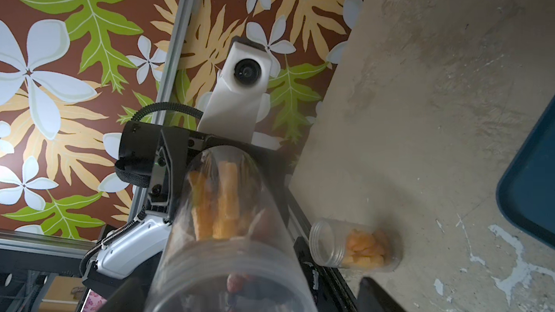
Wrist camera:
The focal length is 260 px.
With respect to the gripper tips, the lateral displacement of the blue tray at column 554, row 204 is 29.9 centimeters right.
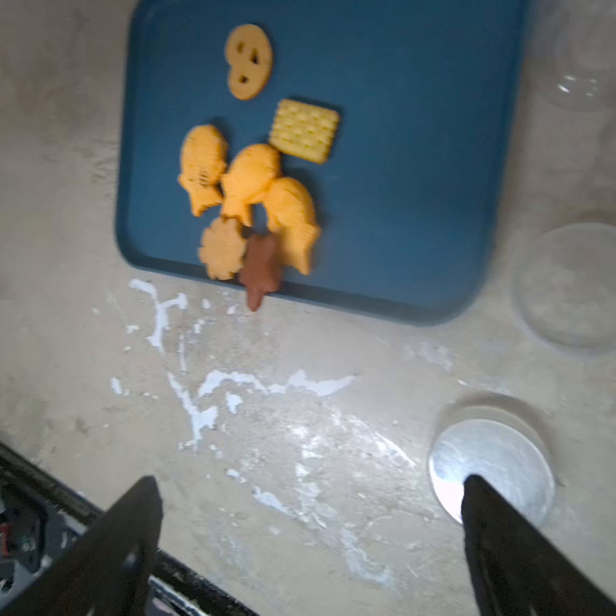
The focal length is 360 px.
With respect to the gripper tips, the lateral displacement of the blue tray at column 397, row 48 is 5.3 centimeters right.
